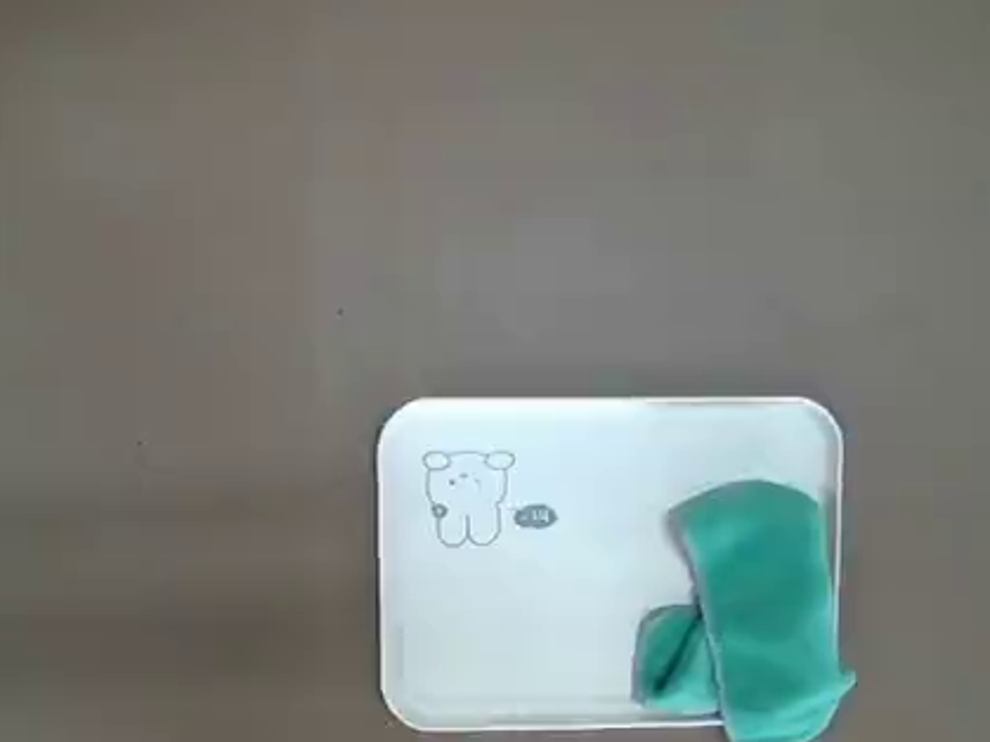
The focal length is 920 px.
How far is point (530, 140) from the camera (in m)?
0.591
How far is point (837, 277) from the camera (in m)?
0.605
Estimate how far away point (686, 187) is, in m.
0.597
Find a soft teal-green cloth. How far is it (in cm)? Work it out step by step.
Location: (754, 655)
Opposite edges: (640, 638), (836, 602)
Apparent size = √((836 - 640)² + (638 - 602)²) = 199 px
Real size ≈ 12.5 cm
Depth = focal length · real size / apparent size = 920 · 12.5 / 199 = 57.8 cm
